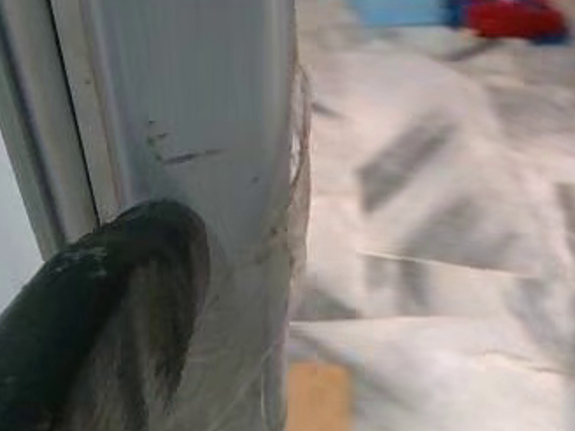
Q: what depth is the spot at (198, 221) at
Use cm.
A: Approximately 9.4 centimeters.
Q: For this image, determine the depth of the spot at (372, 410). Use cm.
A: Approximately 94.6 centimeters.
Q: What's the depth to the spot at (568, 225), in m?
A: Approximately 1.221 meters.
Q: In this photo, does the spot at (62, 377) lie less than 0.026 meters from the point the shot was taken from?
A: No.
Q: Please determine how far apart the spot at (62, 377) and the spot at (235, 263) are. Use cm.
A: Approximately 5.4 centimeters.
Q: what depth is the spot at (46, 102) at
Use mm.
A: Approximately 105 millimeters.
